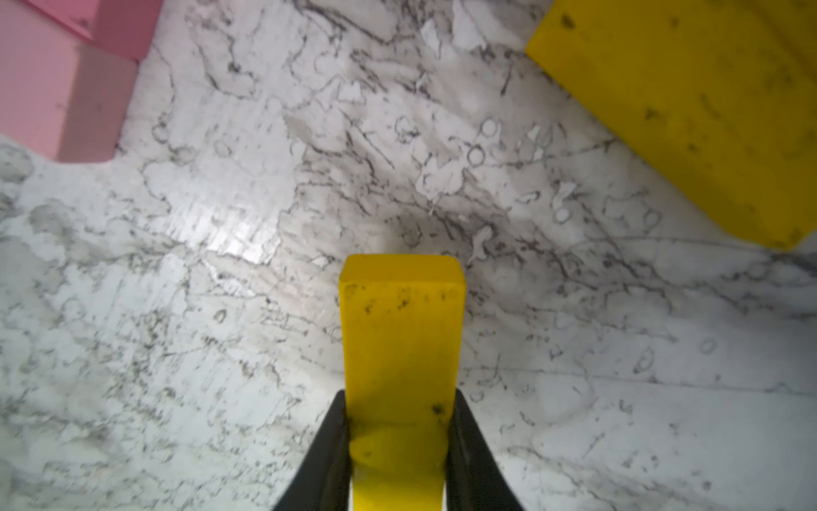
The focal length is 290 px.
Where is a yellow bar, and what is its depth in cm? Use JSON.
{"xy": [401, 293], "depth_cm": 6.8}
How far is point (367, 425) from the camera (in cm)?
8.0
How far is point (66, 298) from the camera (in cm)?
9.8
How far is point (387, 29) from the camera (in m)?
0.078
